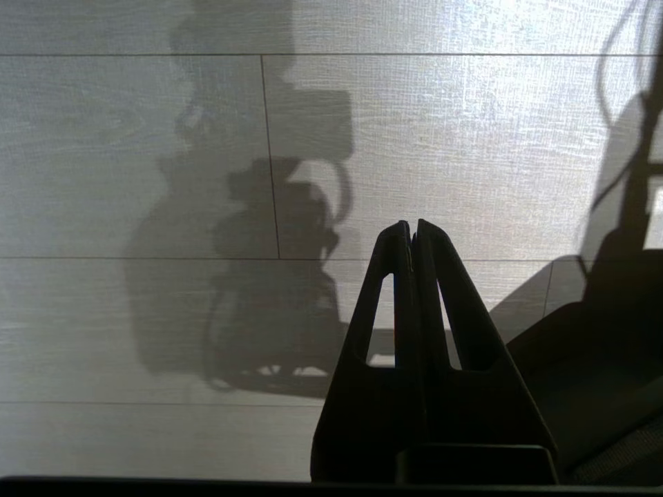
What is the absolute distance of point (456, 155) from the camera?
16.02 inches

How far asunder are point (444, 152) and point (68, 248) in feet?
1.287

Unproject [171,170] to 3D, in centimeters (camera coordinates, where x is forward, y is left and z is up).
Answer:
(44.2, 14.9, 7.4)

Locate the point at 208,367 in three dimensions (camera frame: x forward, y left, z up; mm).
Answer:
(530, 139, -136)

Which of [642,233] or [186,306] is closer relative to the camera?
[642,233]

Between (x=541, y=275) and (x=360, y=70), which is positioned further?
(x=541, y=275)

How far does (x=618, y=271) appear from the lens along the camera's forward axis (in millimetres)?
433

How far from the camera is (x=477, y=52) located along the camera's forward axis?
372 mm

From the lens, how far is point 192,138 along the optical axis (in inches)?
16.84

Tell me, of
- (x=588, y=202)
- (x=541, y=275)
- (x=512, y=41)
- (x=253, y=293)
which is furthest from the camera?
(x=253, y=293)

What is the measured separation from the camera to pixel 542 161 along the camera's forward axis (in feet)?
1.313

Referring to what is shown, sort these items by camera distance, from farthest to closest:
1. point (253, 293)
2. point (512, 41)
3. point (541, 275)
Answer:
point (253, 293)
point (541, 275)
point (512, 41)

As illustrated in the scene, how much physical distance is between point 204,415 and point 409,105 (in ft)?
1.412

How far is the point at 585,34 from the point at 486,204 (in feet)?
0.531

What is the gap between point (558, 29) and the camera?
14.07 inches

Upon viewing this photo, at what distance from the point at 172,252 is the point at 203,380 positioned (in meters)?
0.163

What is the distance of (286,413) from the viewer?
0.547 meters

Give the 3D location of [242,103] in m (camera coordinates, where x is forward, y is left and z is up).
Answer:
(0.410, 0.077, 0.129)

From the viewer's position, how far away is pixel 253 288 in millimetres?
482

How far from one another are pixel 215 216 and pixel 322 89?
6.36 inches

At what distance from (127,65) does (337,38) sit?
0.184 meters

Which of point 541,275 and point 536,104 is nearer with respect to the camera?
point 536,104

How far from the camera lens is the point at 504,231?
43.0 cm
